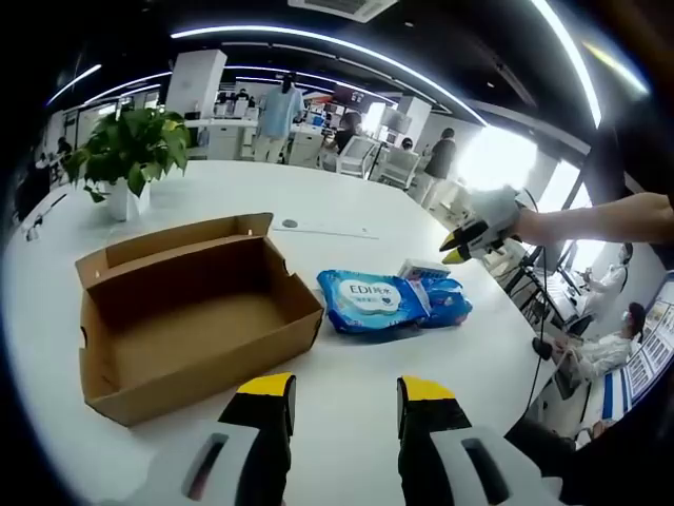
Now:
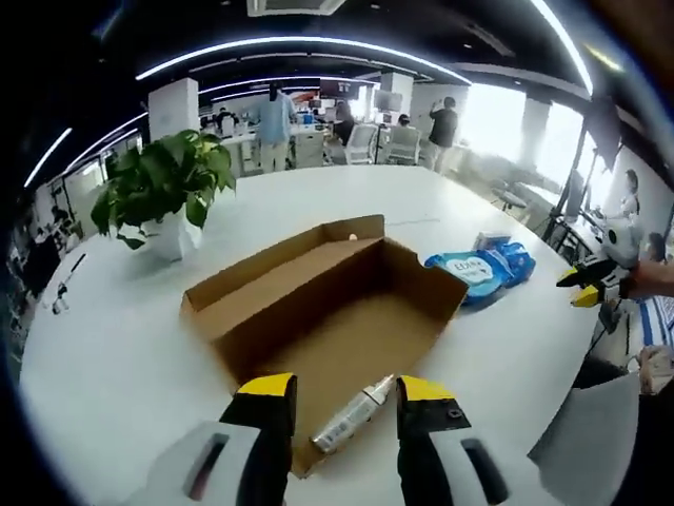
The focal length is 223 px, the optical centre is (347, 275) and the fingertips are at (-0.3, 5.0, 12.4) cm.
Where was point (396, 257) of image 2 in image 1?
[271, 260]
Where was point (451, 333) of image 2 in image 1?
[313, 357]
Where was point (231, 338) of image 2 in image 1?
[106, 293]
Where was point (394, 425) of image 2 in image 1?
[218, 412]
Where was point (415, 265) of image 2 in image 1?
[282, 270]
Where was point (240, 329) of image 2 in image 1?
[113, 286]
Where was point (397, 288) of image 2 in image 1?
[273, 293]
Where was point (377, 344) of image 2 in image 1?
[221, 340]
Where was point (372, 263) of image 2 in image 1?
[252, 261]
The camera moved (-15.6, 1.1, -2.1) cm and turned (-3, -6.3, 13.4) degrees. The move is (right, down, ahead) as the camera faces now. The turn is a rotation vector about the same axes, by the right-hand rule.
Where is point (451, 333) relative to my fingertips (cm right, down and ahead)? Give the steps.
Same point in image 1: (313, 357)
Lens distortion: too large to triangulate
Estimated depth: about 31.7 cm
Right of the camera: about 16.5 cm
Down from the camera: about 9.2 cm
Offset = (right, down, depth) - fingertips = (16.5, 9.2, 31.7) - (-0.3, 5.0, 12.4) = (16.8, 4.2, 19.3) cm
Between the fingers? no
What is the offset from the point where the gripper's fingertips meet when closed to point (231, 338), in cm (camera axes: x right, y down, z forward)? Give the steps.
Same point in image 1: (106, 293)
Lens distortion: too large to triangulate
Estimated depth: about 20.7 cm
Right of the camera: about -12.4 cm
Down from the camera: about 6.8 cm
Offset = (right, down, depth) - fingertips = (-12.4, 6.8, 20.7) - (-0.3, 5.0, 12.4) = (-12.1, 1.8, 8.3) cm
Between the fingers? no
